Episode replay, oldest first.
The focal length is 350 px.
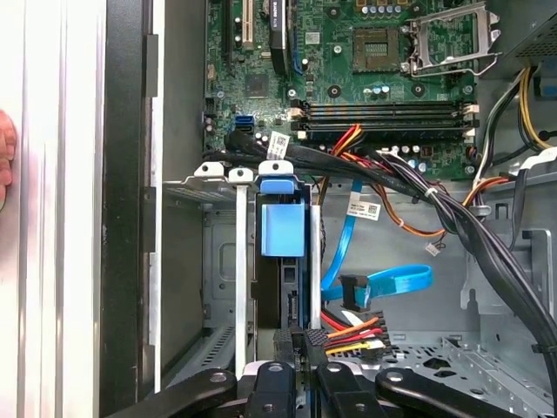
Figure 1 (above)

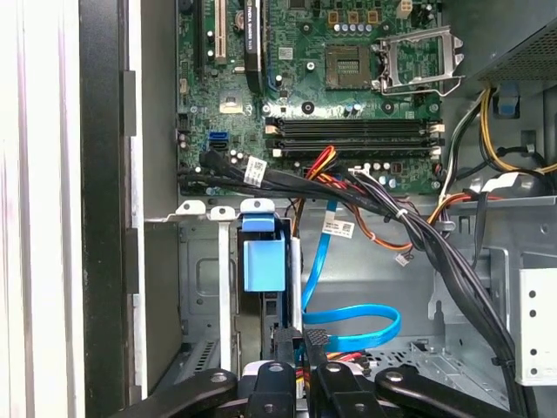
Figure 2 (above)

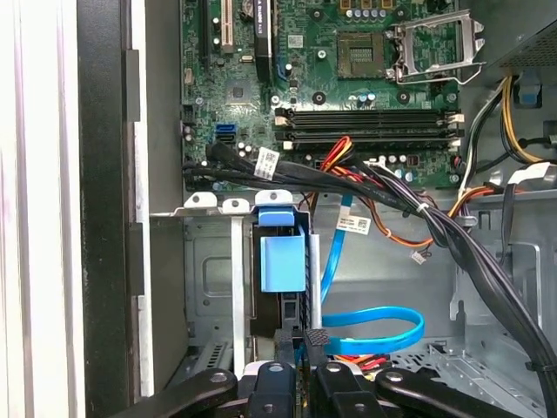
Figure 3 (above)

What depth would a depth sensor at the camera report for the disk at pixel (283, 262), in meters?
0.161
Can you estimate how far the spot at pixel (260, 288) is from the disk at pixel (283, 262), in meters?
0.017
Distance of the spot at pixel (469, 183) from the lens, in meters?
0.313
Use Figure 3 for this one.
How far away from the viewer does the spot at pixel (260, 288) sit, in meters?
0.164
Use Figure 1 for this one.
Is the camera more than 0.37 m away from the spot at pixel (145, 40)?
No
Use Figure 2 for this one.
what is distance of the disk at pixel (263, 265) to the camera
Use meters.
0.177
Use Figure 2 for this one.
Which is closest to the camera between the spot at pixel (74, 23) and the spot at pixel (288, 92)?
spot at pixel (74, 23)
